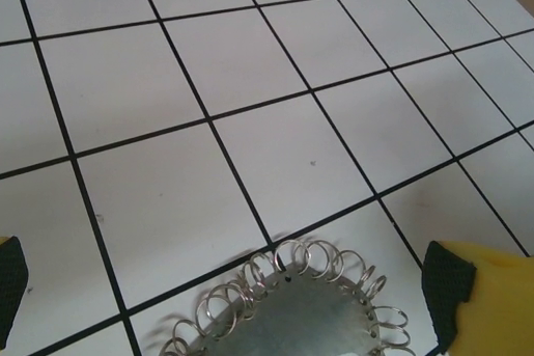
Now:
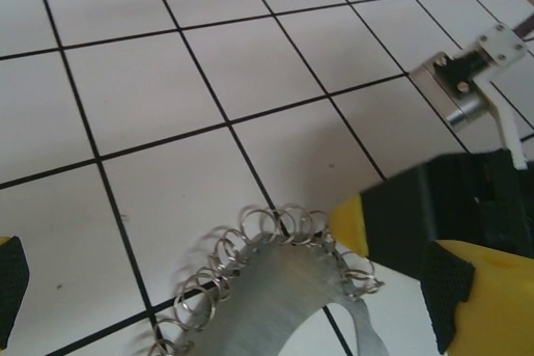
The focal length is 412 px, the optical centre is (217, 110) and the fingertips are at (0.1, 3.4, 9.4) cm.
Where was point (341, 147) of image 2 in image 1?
[324, 145]
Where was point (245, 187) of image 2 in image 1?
[225, 186]
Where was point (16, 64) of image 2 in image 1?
out of view
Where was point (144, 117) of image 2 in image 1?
[122, 112]
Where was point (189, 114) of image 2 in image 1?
[168, 109]
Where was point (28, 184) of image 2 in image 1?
out of view
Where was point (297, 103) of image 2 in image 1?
[279, 98]
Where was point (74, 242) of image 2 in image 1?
[45, 243]
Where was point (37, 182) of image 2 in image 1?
[8, 180]
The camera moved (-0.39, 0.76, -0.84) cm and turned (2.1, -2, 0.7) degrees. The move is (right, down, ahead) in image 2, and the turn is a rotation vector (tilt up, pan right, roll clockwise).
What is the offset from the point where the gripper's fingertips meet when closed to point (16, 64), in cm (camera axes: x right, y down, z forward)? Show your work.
In image 1: out of view, so can't triangulate
Depth ≈ 29.7 cm
Right of the camera ≈ -14.7 cm
Down from the camera ≈ -3.3 cm
Offset = (right, down, depth) - fingertips = (-14.7, -3.3, 29.7) - (0.1, 3.4, 9.4) = (-14.8, -6.7, 20.3) cm
Would the fingertips close on that exact spot? no
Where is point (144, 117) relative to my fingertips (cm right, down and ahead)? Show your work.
In image 1: (122, 112)
Lens distortion: small
Without the rotation = (122, 112) rotated by (-2.1, 2, -0.7) degrees = (137, 128)
Shift in y = 128 - 117 = 11 px
Pixels from centre = 128 - 110 = 18 px
Depth = (focal length × move down - pixels from centre × move ahead) / shift = (412 × 0.76 - 18 × (-0.84)) / 11 = (313.12 - (-15.12)) / 11 = 328.24 / 11 = 29.8 cm
Right of the camera = (x - centre x) × depth / focal length = (144 - 217) × 29.8 / 412 = -5.3 cm
Down from the camera = (y - centre y) × depth / focal length = (117 - 110) × 29.8 / 412 = 0.5 cm
Offset = (right, down, depth) - fingertips = (-5.3, 0.5, 29.8) - (0.1, 3.4, 9.4) = (-5.4, -2.9, 20.4) cm
Would the fingertips close on that exact spot? no
